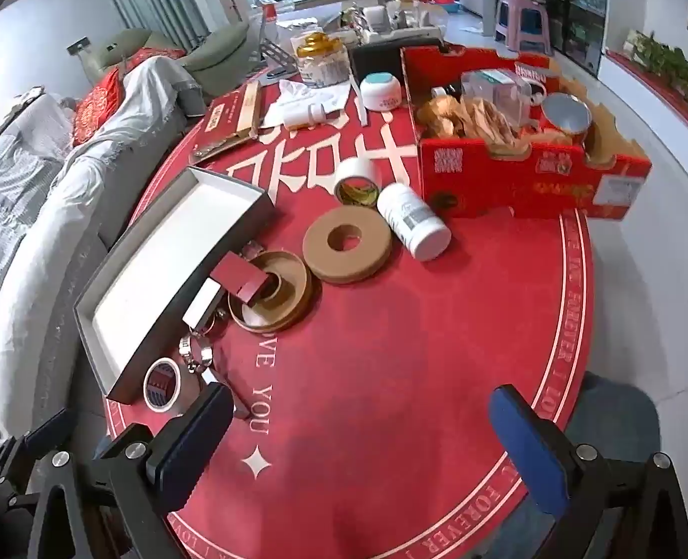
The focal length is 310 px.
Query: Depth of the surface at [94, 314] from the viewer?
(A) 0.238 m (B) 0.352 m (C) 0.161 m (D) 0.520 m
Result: B
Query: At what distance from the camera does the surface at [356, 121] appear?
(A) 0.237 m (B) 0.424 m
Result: B
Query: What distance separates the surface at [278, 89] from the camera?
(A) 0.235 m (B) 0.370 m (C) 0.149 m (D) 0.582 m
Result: D
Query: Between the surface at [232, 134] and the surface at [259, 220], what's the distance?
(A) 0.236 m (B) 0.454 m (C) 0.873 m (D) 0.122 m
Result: A
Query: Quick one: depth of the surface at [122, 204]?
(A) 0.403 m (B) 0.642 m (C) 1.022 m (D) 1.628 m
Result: C
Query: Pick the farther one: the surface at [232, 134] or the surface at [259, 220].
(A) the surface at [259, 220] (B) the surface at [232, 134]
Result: B
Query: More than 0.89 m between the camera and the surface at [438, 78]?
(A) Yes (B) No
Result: B
